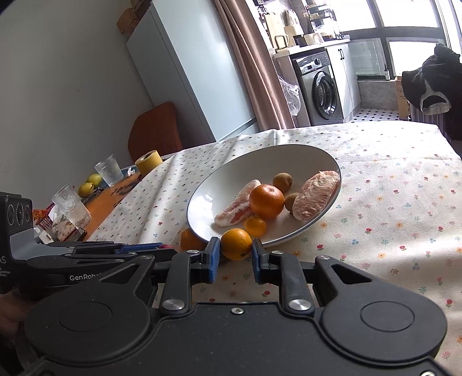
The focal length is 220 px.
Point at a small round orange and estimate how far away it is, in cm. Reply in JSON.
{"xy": [234, 242], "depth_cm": 13.1}
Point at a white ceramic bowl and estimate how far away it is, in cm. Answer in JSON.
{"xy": [302, 161], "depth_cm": 30.9}
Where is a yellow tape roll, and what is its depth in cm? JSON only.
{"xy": [151, 159], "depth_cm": 60.4}
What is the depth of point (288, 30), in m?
1.61
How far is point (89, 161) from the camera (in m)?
1.14
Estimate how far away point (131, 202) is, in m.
0.49
